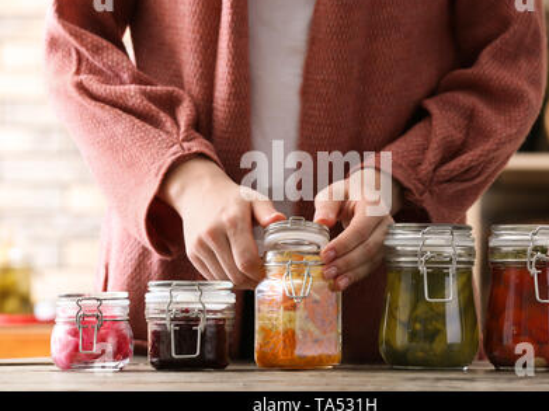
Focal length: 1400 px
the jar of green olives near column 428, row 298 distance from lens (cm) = 129.6
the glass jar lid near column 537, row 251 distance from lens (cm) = 131.7
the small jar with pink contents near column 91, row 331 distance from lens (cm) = 132.5
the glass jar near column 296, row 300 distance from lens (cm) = 129.0
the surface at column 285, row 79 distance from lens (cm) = 150.0
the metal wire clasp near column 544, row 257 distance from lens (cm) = 131.4
